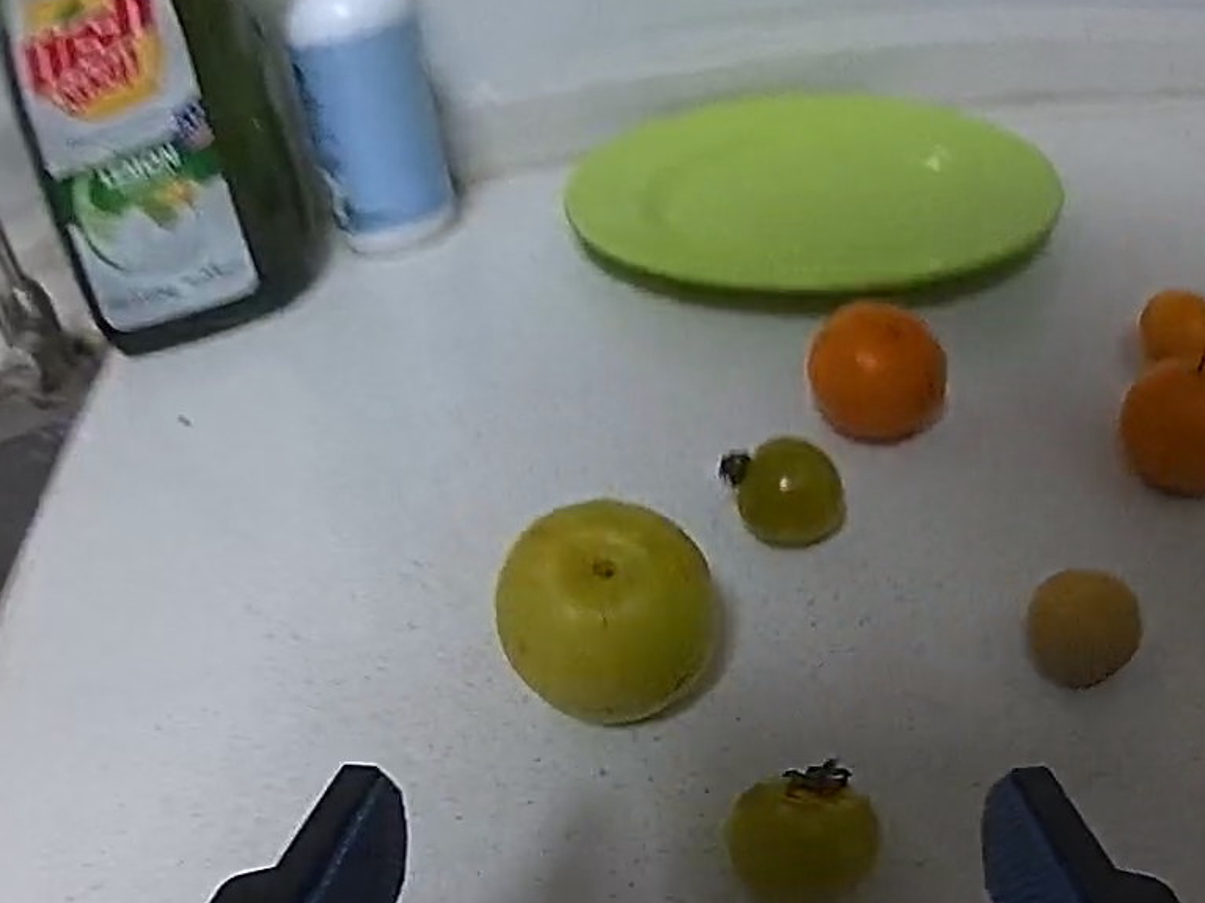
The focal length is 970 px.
Would a computed width ratio of the small green tomato at (803, 840) over the yellow-green apple at (607, 613) above one be a mistake?

yes

If this photo were rotated 90 degrees clockwise, would the white pump bottle at (368, 91) be above or below the green dish soap bottle at (156, 91)?

below

If we cropped this photo down to only its left half, would the green dish soap bottle at (156, 91) still be in it?

yes

If the arms must not cross, with one working from the image's left and the other from its right, which object goes to the left arm, the small green tomato at (803, 840) or the white pump bottle at (368, 91)?

the white pump bottle

Cropping slivers off the image's upper edge, which object is lost sooner, the yellow-green apple at (607, 613) or the green dish soap bottle at (156, 91)?

the green dish soap bottle

